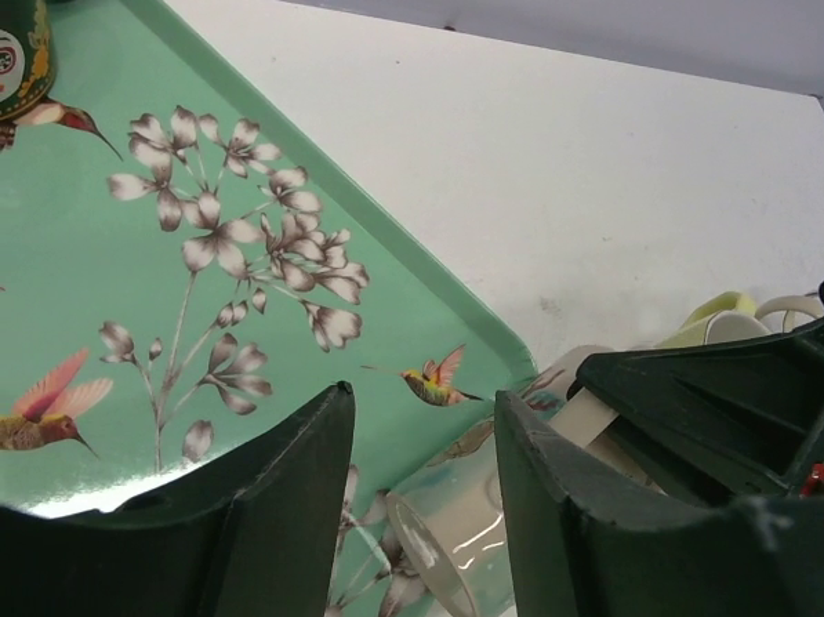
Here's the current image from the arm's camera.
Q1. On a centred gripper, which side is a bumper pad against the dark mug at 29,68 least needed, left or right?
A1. right

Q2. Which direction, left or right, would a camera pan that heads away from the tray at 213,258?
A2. right

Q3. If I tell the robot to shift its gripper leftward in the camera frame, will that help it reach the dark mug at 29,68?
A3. yes

